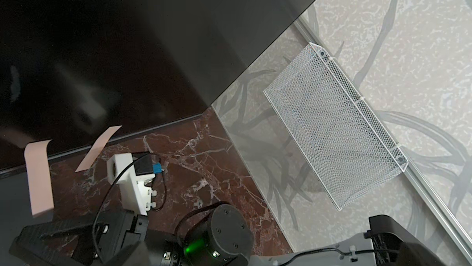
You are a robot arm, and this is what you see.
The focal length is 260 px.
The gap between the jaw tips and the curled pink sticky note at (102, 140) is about 13 inches.
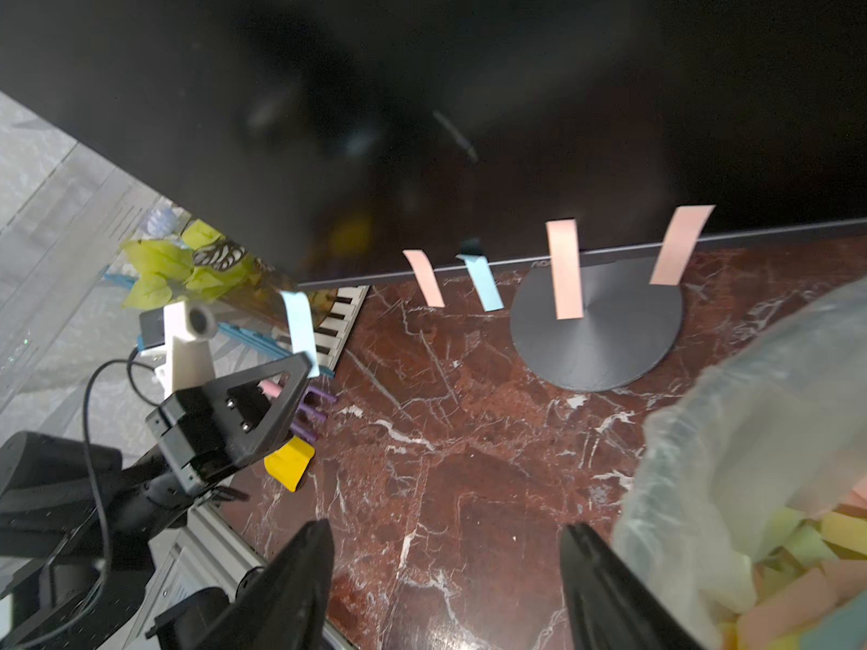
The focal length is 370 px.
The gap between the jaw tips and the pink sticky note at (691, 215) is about 10 inches.
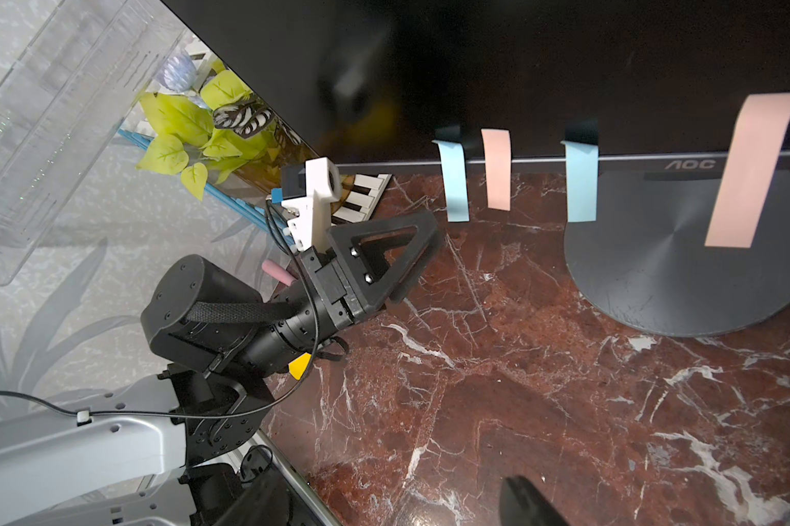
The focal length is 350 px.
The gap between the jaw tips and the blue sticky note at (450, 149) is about 10 inches.
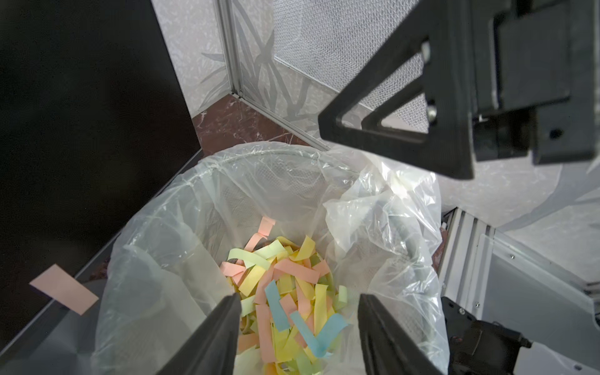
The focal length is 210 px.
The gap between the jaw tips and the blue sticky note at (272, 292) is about 10 inches.
